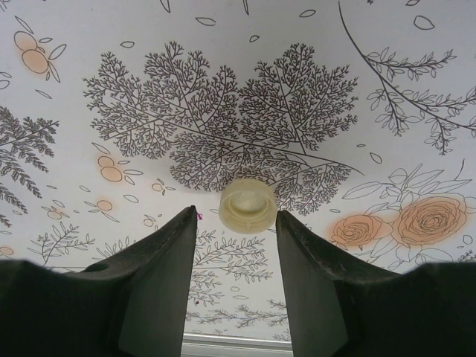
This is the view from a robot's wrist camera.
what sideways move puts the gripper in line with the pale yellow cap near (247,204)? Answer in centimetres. 0.6 centimeters to the right
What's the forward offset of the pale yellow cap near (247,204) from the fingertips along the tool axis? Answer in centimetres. approx. 0.6 centimeters
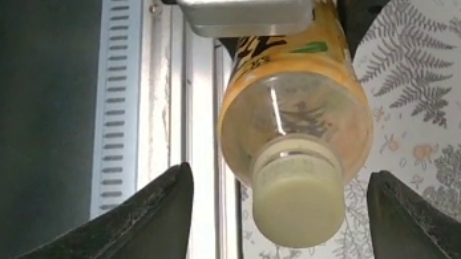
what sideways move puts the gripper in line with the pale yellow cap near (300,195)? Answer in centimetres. 0.6 centimeters to the right
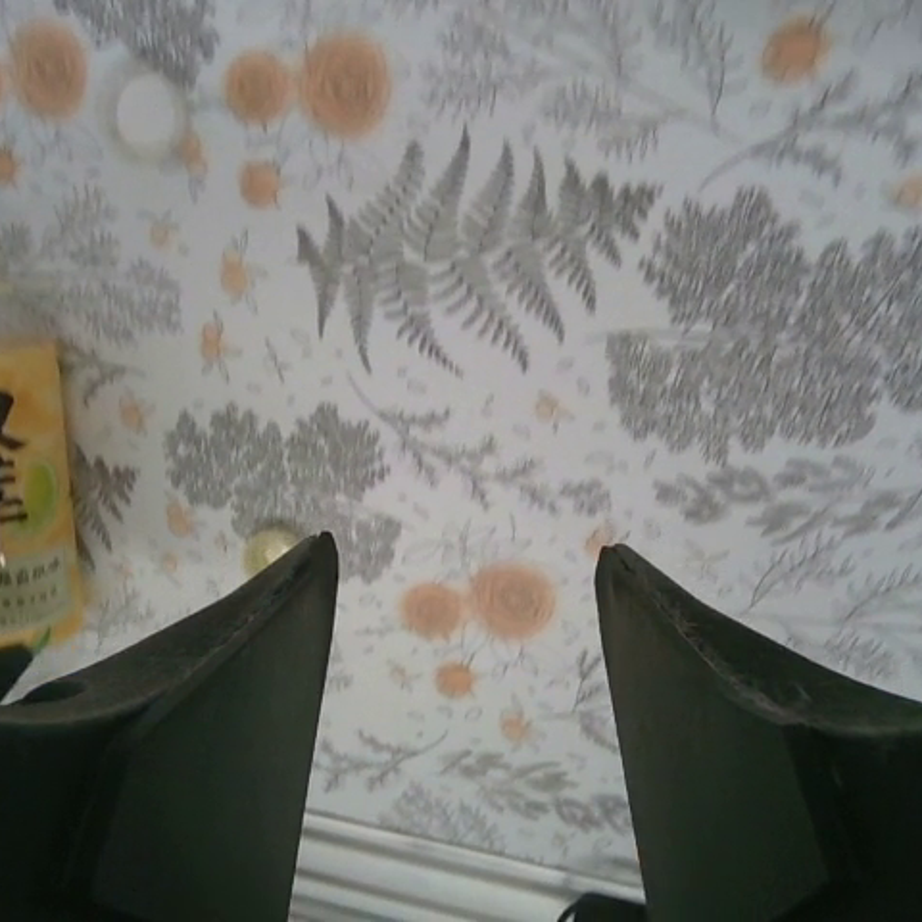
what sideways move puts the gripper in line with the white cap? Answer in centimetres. 14.6 centimeters to the left
